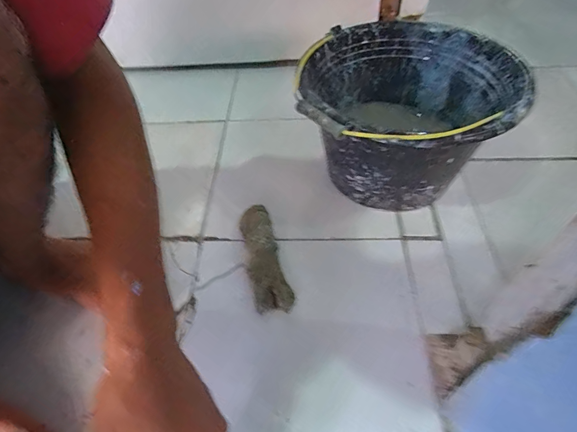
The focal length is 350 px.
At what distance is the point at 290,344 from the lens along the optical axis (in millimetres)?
441

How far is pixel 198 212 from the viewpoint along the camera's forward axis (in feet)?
1.905

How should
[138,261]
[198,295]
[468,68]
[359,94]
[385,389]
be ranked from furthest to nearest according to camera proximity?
[359,94]
[468,68]
[198,295]
[385,389]
[138,261]

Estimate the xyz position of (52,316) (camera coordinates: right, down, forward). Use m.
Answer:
(-0.299, 0.128, 0.446)

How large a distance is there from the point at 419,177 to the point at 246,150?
34.0cm

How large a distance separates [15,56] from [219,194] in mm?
405

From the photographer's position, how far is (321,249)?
1.685 feet

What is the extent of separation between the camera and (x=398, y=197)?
1.710 ft

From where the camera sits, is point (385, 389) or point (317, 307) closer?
point (385, 389)

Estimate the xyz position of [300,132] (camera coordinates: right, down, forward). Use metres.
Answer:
(0.022, -0.162, 0.683)

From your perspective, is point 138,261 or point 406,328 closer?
point 138,261

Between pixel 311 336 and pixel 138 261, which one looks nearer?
pixel 138 261

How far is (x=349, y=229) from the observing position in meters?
0.527

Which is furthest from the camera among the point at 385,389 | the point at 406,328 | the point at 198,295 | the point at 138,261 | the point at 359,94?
the point at 359,94

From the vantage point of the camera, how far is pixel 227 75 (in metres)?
0.851

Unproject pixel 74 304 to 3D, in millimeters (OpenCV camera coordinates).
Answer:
(-280, 116, 461)

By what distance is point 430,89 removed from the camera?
59.3 cm

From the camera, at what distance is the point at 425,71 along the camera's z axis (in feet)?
1.908

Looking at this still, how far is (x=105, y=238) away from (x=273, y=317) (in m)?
0.244

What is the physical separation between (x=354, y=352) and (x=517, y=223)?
0.298 metres

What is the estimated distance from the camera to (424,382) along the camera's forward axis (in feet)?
1.313

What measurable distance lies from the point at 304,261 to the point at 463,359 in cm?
22.4

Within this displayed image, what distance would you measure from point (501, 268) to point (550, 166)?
0.280 m
